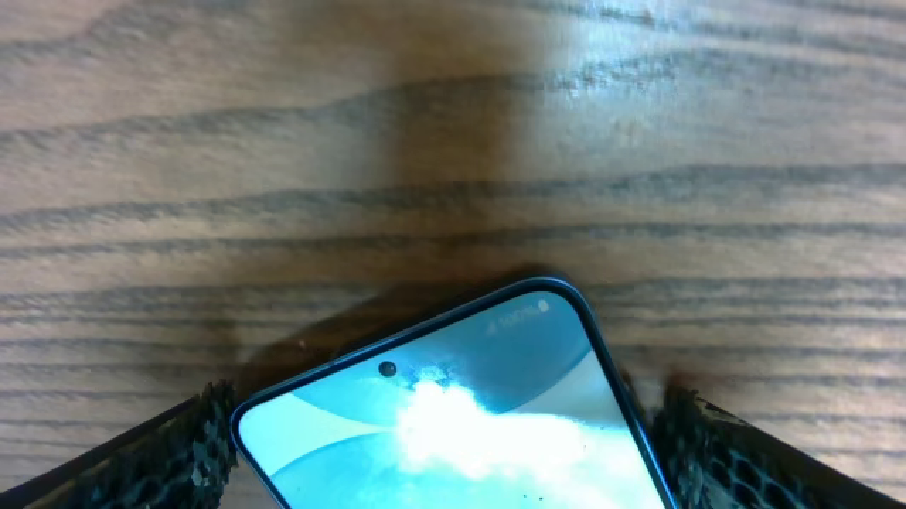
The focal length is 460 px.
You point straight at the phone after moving 0.005 meters right and 0.004 meters up.
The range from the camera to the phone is 0.090 meters.
